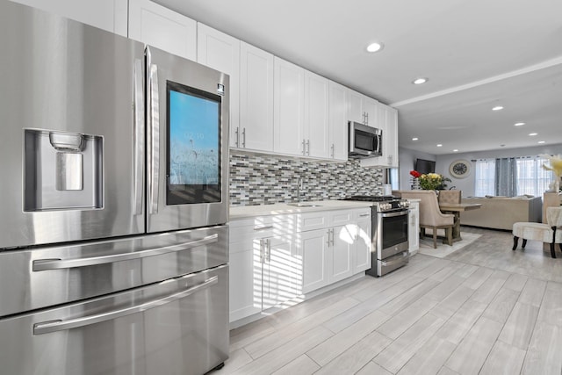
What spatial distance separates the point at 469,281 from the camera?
2.80 metres

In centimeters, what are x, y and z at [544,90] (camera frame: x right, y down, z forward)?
(366, -134, 335)

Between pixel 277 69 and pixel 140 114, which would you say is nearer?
pixel 140 114

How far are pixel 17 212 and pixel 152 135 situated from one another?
21.9 inches

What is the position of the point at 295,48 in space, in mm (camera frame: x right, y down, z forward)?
(147, -1406, 2445)

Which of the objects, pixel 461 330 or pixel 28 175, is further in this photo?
pixel 461 330

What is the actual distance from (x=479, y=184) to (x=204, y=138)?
473 inches

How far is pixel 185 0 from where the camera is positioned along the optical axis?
5.95 ft

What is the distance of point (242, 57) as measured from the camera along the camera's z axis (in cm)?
221

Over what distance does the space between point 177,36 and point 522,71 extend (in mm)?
3743

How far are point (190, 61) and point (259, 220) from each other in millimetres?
1171

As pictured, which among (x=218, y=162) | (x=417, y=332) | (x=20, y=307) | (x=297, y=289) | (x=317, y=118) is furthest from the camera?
(x=317, y=118)

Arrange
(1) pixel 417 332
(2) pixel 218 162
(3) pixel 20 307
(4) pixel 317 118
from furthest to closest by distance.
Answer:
(4) pixel 317 118, (1) pixel 417 332, (2) pixel 218 162, (3) pixel 20 307

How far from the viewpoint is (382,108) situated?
3.84 meters

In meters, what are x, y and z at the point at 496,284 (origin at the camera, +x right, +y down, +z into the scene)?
(2.41, 1.09, 2.70)

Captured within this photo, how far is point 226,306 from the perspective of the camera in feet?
4.83

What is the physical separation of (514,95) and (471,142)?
483 cm

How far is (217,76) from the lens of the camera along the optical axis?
1.41m

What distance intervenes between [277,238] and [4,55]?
176 centimetres

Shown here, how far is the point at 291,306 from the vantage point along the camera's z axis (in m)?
2.24

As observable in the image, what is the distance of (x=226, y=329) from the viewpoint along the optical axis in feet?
4.81

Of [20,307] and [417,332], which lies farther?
[417,332]

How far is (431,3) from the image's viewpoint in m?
1.81
